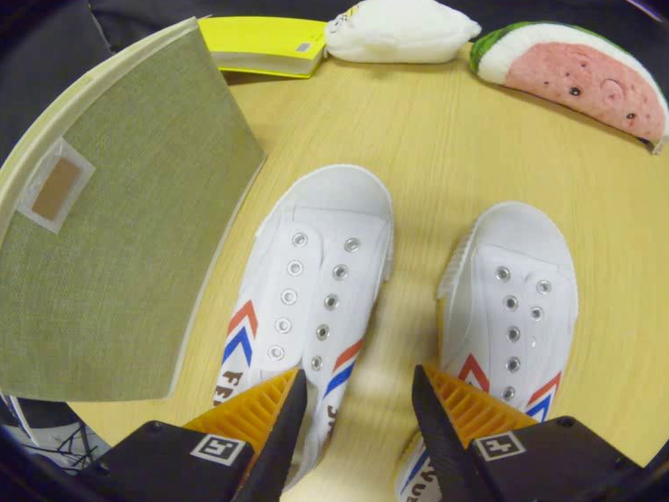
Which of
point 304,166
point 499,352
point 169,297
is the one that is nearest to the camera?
point 499,352

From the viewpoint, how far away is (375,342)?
6.77 inches

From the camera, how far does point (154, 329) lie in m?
0.15

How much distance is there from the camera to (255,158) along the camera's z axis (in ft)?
0.74

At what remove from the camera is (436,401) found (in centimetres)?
9.8

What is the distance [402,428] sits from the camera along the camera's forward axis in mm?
144

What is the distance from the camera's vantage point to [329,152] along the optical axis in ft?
0.79

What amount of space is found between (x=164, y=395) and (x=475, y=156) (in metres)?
0.35

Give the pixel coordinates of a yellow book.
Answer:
(257, 44)

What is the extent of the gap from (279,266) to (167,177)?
0.09m

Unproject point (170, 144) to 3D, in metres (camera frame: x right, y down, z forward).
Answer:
(-0.096, -0.069, 0.132)

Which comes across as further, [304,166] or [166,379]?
[304,166]

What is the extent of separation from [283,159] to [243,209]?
0.06 meters

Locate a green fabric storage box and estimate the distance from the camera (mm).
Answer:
(122,241), 120 mm

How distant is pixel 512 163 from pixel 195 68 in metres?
0.27

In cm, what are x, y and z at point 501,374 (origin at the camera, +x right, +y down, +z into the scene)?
(8.4, 7.4, 11.5)

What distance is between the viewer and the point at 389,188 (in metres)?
0.22

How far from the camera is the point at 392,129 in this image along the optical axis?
242 mm

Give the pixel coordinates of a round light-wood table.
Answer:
(457, 152)

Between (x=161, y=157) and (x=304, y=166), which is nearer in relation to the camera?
(x=161, y=157)

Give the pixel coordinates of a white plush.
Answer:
[399,28]

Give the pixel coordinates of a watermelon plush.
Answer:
(581, 81)
